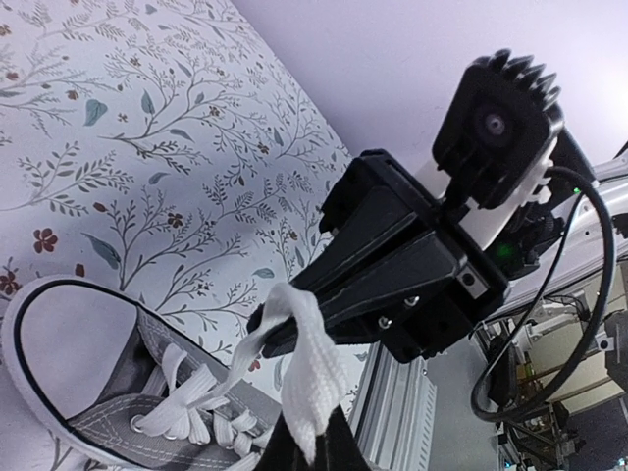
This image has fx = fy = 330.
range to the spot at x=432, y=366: 47.9 cm
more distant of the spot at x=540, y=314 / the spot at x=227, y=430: The spot at x=540, y=314
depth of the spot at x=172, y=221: 24.2 cm
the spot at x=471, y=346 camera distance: 70.5 cm
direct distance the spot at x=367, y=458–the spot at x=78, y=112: 40.1 cm
